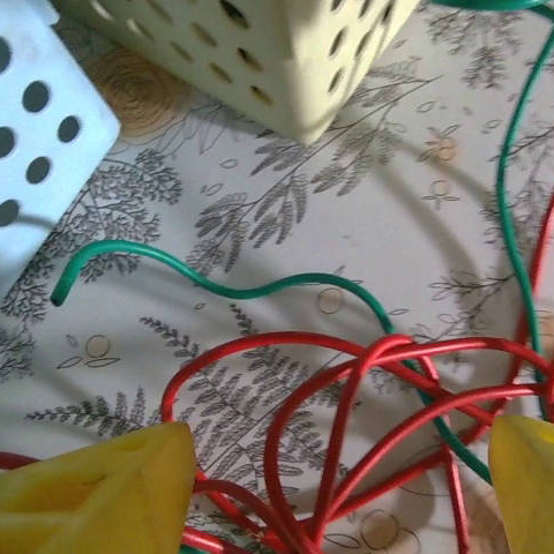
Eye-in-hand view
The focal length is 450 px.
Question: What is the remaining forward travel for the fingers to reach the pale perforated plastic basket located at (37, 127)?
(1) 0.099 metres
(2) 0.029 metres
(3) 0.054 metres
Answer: (3)

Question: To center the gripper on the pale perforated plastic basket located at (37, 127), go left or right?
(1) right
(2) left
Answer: (2)

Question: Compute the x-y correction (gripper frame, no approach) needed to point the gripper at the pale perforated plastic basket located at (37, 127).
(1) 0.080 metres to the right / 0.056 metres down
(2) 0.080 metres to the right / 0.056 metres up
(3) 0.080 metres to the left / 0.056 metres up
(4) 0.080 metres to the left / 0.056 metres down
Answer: (3)

